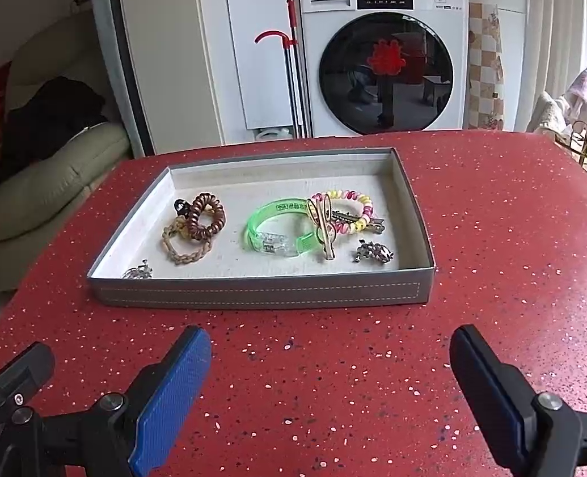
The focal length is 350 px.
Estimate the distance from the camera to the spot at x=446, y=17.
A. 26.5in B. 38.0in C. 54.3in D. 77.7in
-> B.
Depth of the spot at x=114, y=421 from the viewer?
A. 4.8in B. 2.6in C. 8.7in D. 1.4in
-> B.
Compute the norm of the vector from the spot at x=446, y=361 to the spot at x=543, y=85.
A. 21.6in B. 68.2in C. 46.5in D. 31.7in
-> C.
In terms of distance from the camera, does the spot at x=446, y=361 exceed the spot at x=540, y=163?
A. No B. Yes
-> A.
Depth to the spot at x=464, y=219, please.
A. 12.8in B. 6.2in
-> A.
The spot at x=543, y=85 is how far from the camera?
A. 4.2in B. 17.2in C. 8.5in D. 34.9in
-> D.
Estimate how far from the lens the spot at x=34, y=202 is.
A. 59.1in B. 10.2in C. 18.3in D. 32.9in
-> D.
